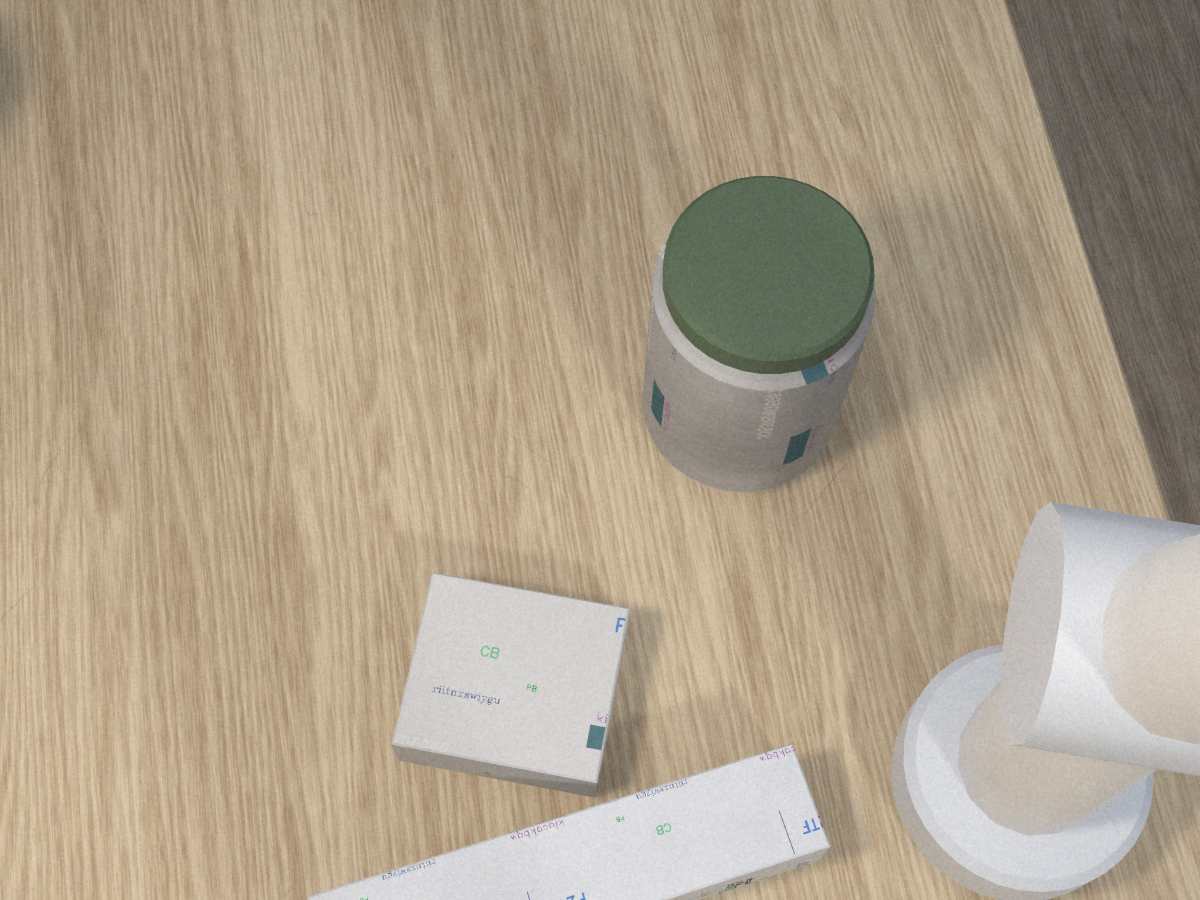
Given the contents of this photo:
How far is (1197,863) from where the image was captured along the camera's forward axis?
670 millimetres

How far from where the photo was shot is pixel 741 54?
81.7cm

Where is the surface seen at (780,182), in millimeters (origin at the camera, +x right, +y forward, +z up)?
(68, 639, 101)

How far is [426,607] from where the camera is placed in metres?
0.675

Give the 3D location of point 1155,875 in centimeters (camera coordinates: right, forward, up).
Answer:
(22.0, 66.8, -16.9)

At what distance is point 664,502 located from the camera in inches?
28.60

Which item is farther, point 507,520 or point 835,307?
point 507,520

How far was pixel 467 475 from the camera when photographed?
730 millimetres

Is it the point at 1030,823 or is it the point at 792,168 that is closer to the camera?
the point at 1030,823

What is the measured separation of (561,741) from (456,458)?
0.468ft

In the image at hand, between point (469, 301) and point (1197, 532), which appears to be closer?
point (1197, 532)

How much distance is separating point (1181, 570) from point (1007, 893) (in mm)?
273

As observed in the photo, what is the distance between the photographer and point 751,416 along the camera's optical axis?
2.129 feet

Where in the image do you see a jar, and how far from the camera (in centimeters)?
(755, 331), 61.4 centimeters

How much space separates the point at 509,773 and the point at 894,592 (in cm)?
18.0

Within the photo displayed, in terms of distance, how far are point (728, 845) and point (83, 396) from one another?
343 millimetres

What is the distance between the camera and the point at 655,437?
2.376 feet

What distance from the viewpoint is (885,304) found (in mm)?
765
